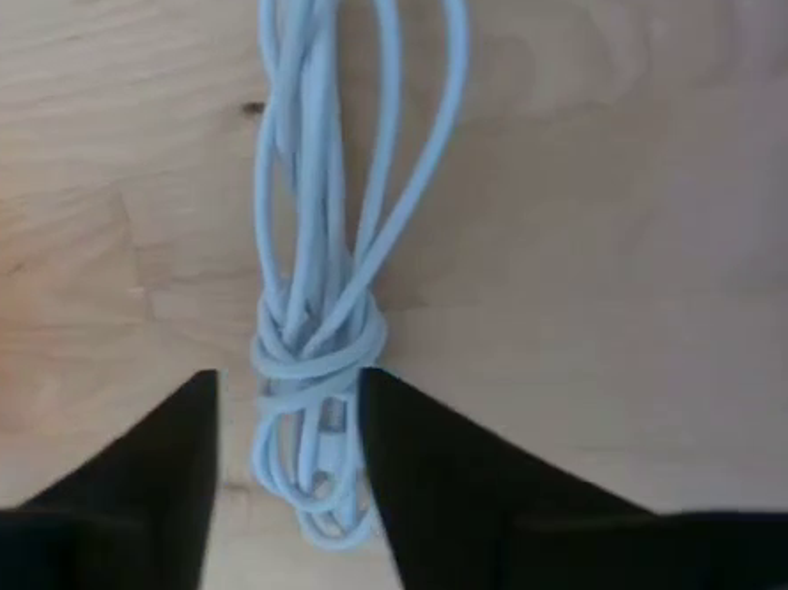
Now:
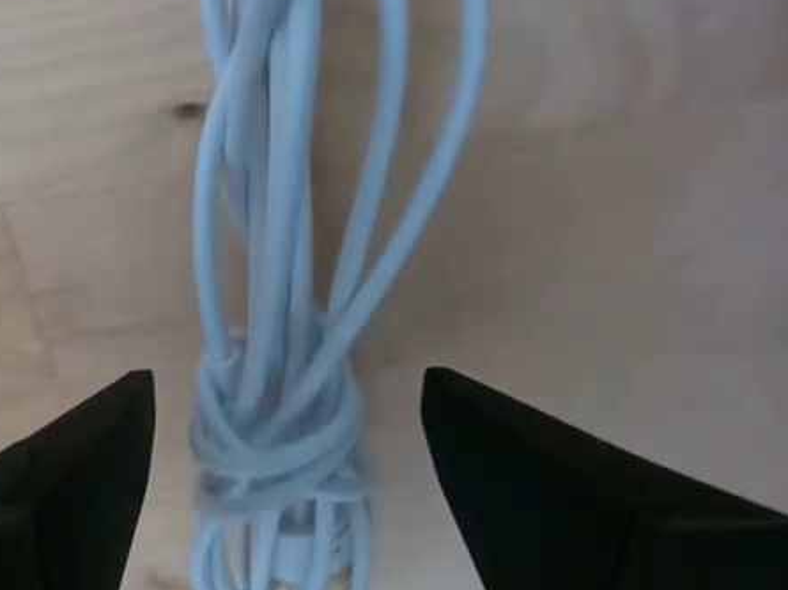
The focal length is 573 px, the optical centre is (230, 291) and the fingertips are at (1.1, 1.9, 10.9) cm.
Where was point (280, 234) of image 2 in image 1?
[311, 205]
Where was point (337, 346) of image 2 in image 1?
[361, 282]
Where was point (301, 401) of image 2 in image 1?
[334, 324]
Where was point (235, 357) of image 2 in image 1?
[284, 293]
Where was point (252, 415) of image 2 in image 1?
[296, 336]
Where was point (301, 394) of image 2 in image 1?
[334, 318]
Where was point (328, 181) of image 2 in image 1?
[357, 157]
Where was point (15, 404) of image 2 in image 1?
[122, 336]
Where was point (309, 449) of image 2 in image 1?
[341, 358]
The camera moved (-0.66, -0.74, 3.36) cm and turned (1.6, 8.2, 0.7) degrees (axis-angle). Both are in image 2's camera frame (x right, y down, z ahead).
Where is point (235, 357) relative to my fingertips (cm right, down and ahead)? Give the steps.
In image 1: (284, 293)
Lens distortion: small
Corrected for the turn = (284, 293) rotated by (-1.6, -8.2, -0.7) degrees = (202, 309)
Parallax in y = 309 - 357 = -48 px
Pixels from centre = 309 - 291 = 18 px
Depth = (focal length * move down - pixels from centre * move ahead) / parallax = (573 * (-0.74) - 18 * 3.36) / (-48) = (-424.02 - 60.48) / (-48) = -484.5 / (-48) = 10.1 cm
Right of the camera = (x - centre x) * depth / focal length = (235 - 230) * 10.1 / 573 = 0.1 cm
Down from the camera = (y - centre y) * depth / focal length = (357 - 291) * 10.1 / 573 = 1.2 cm
Offset = (right, down, depth) - fingertips = (0.1, 1.2, 10.1) - (1.1, 1.9, 10.9) = (-1.0, -0.7, -0.8) cm
Is that point where the fingertips would close? yes
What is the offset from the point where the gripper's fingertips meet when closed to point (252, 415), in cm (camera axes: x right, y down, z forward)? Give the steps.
In image 1: (296, 336)
Lens distortion: small
Corrected for the turn = (296, 336) rotated by (-1.6, -8.2, -0.7) degrees = (214, 352)
Parallax in y = 352 - 415 = -63 px
Pixels from centre = 352 - 291 = 61 px
Depth = (focal length * move down - pixels from centre * move ahead) / parallax = (573 * (-0.74) - 61 * 3.36) / (-63) = (-424.02 - 204.96) / (-63) = -628.98 / (-63) = 10.0 cm
Right of the camera = (x - centre x) * depth / focal length = (252 - 230) * 10.0 / 573 = 0.4 cm
Down from the camera = (y - centre y) * depth / focal length = (415 - 291) * 10.0 / 573 = 2.2 cm
Offset = (right, down, depth) - fingertips = (0.4, 2.2, 10.0) - (1.1, 1.9, 10.9) = (-0.7, 0.3, -0.9) cm
Is that point where the fingertips would close? yes
